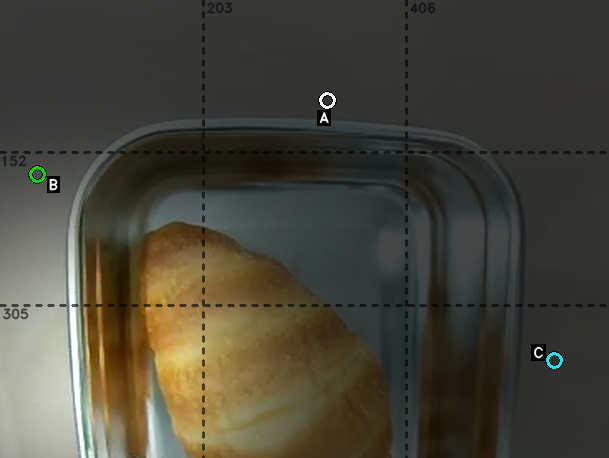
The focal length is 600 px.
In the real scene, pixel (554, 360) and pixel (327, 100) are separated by 13.9 centimeters, point to point.
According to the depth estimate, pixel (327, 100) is 21.5 centimeters from the camera.
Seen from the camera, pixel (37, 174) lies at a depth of 20.2 centimeters.
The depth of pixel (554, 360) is 22.8 centimeters.
